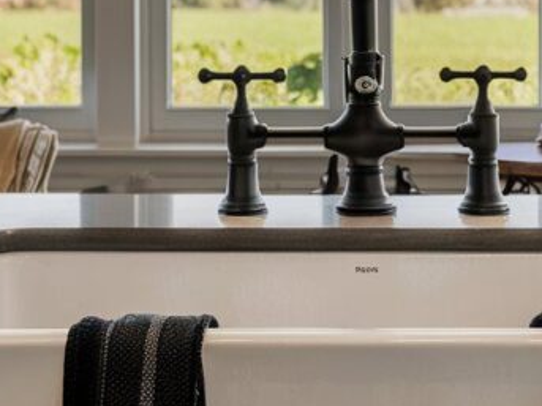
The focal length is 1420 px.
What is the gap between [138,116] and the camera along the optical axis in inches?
191

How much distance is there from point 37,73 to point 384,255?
3.76 meters

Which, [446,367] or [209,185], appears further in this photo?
[209,185]

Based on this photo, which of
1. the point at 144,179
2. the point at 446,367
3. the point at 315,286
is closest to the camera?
the point at 446,367

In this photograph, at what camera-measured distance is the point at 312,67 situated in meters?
4.97

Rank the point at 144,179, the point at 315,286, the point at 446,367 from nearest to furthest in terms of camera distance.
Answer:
the point at 446,367
the point at 315,286
the point at 144,179

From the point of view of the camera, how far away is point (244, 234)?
1418 millimetres

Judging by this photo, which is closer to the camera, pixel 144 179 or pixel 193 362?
pixel 193 362

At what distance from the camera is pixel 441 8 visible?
4.94m

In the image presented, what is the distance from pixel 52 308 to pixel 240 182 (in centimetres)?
25

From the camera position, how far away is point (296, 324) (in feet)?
4.63

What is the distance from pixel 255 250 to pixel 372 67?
23cm

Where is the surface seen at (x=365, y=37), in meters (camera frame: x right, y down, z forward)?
(0.10, -0.17, 1.49)

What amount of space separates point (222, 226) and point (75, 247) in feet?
0.49

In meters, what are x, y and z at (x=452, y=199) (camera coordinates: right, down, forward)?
(0.22, 0.00, 1.75)

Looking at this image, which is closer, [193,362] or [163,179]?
[193,362]

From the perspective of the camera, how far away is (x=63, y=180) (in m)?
4.81

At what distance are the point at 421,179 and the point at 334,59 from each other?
0.55 m

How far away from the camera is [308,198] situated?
5.84ft

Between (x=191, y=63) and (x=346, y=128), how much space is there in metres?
3.54

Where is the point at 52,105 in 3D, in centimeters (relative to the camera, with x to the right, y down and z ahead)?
(-75, -34, 501)

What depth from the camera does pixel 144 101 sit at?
4.95 m

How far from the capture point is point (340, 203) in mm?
1576
